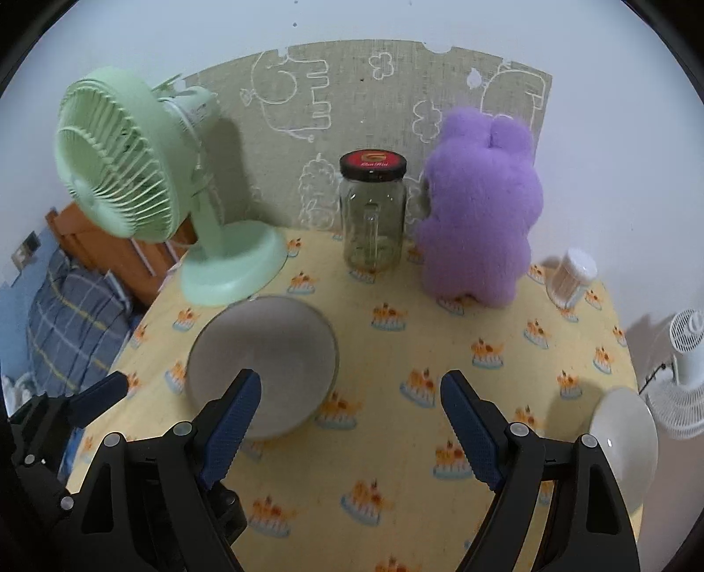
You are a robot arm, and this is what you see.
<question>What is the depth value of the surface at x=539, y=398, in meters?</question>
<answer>0.215 meters, roughly.</answer>
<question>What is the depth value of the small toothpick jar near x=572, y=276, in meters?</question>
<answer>0.253 meters, roughly.</answer>
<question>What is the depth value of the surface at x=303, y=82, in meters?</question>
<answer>0.245 meters, roughly.</answer>
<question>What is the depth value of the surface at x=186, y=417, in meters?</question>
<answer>0.220 meters, roughly.</answer>
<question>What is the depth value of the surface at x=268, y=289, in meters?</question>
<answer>0.328 meters, roughly.</answer>
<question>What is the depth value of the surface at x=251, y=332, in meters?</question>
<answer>0.228 meters, roughly.</answer>
